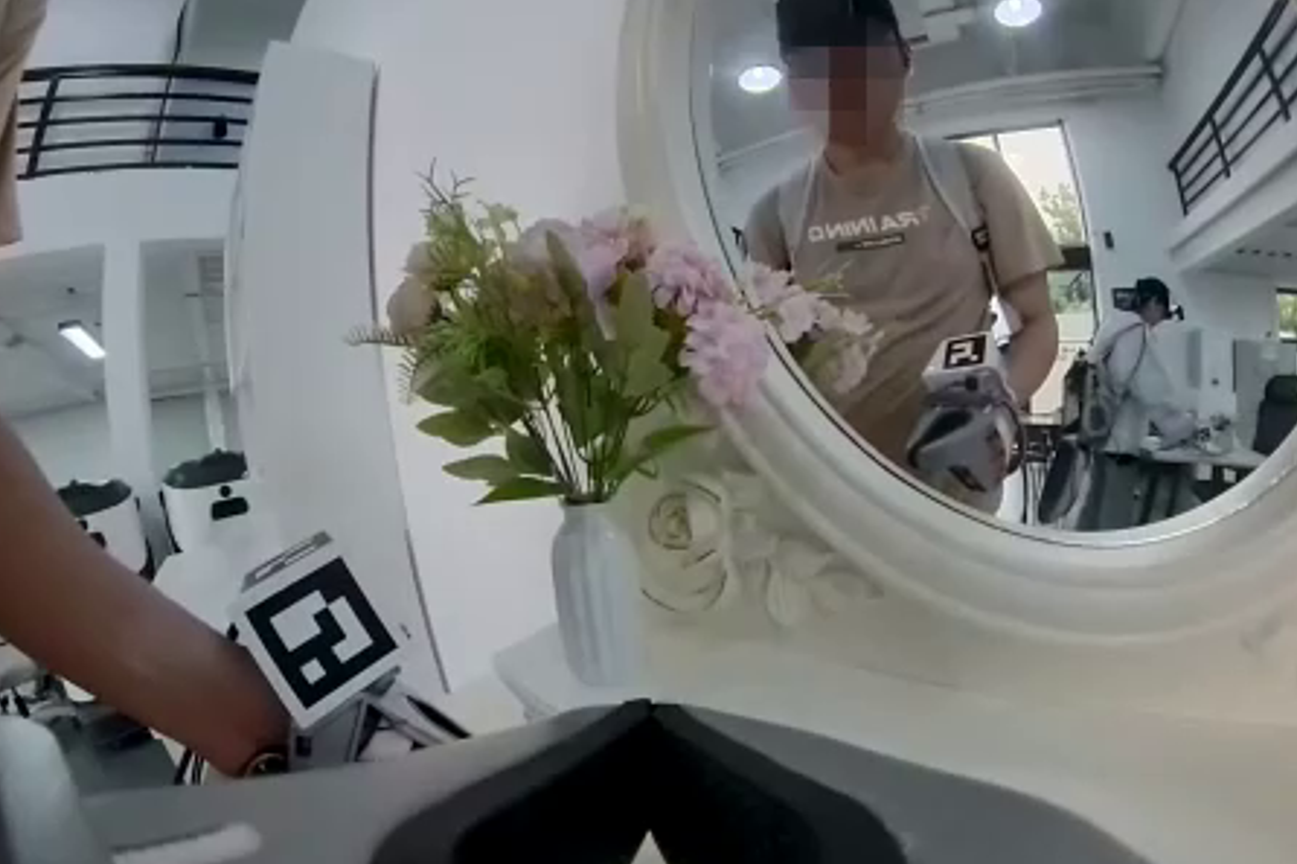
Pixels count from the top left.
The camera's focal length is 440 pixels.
Input: Tell me the width of the flower vase in the real world. Answer in m. Just the number.
Output: 0.05
